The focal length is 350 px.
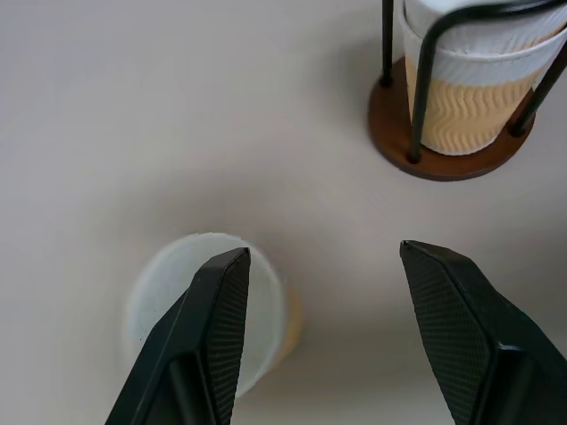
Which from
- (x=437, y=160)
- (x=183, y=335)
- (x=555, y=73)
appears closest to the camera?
(x=183, y=335)

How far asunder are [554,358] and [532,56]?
0.456 ft

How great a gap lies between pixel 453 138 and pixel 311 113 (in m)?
0.099

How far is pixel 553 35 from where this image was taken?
0.457 feet

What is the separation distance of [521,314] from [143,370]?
0.070m

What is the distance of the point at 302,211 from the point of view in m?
0.238

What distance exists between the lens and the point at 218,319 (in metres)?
0.071

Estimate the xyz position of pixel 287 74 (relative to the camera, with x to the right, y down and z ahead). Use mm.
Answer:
(3, -106, 269)

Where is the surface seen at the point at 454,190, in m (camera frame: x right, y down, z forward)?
(0.109, -0.014, 0.222)

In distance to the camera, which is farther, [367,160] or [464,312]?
[367,160]

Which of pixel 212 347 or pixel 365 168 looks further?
pixel 365 168

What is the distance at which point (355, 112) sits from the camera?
24.9 centimetres

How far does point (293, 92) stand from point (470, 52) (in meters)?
0.140

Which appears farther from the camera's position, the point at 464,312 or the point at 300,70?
the point at 300,70

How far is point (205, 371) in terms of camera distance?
0.064 m

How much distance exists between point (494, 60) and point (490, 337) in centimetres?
13.2

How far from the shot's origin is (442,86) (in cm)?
16.8

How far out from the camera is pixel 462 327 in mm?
68

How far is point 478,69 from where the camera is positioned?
15.1 cm

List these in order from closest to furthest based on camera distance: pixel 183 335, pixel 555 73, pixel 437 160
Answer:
pixel 183 335 < pixel 555 73 < pixel 437 160

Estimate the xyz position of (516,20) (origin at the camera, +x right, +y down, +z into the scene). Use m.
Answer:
(0.086, -0.071, 0.128)

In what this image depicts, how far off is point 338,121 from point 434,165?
0.236 feet

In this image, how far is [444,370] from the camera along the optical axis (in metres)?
0.077
